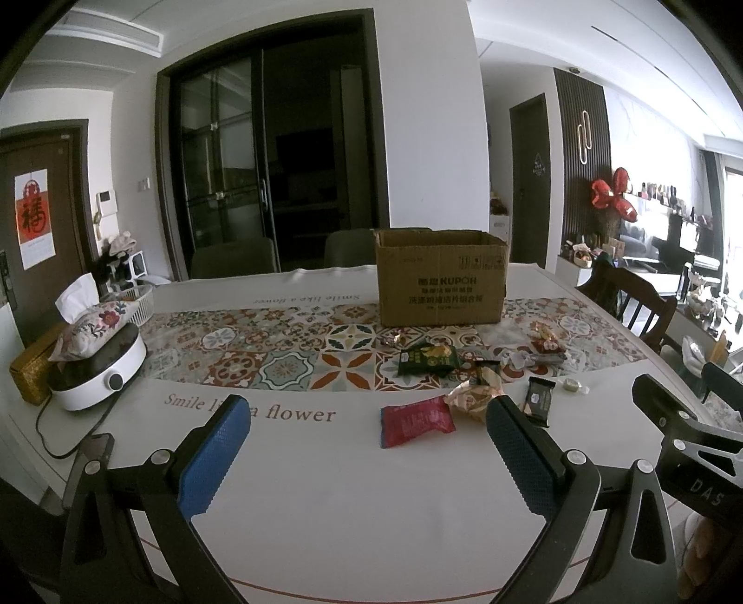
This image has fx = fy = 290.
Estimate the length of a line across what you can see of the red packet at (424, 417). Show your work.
Actual size: about 7.7 cm
Edges: (381, 429), (450, 411)
Size in pixels = sqrt((450 - 381)^2 + (429 - 411)^2) = 71 px
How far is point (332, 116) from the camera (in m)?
1.45
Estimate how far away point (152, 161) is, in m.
1.35
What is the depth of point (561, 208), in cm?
212.9
